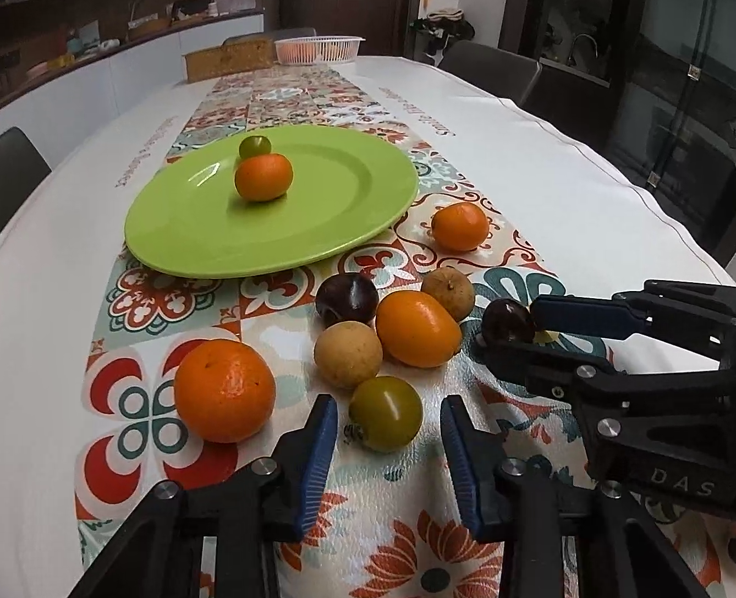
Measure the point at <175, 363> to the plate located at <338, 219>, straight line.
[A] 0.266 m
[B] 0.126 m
[B] 0.126 m
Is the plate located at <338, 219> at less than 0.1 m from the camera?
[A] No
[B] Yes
[A] No
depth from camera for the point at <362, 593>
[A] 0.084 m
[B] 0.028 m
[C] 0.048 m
[A] 0.084 m
